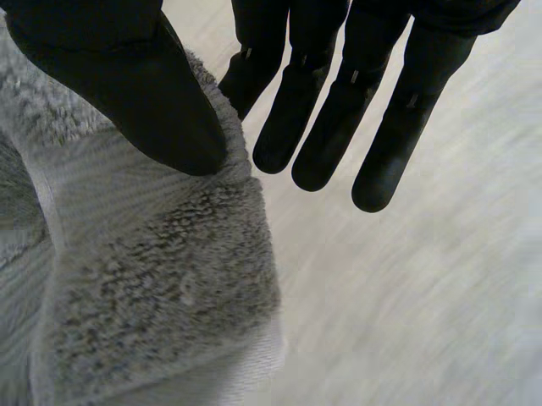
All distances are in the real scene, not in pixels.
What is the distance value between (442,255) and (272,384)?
393mm

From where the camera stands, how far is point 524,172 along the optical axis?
27.88 inches

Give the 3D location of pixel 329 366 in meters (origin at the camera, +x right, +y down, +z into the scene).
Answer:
(0.102, 0.275, 0.547)

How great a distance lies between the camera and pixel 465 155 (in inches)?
26.56

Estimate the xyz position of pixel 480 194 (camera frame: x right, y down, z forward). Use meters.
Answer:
(0.433, -0.013, 0.675)

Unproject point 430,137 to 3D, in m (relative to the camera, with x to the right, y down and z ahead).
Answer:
(0.322, -0.125, 0.658)

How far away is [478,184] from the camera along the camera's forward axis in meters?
0.676

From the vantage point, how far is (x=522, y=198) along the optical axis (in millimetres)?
699

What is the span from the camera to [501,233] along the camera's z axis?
677mm

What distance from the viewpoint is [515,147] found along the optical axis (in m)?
0.709

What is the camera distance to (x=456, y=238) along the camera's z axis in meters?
0.648

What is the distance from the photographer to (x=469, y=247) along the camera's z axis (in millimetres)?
654

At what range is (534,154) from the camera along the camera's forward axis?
2.362ft

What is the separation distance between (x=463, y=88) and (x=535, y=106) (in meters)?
0.191

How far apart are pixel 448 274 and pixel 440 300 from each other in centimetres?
5.2

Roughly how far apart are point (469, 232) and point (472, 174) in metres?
0.118

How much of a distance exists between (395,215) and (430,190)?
0.095 meters

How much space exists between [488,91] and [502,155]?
5.47 inches
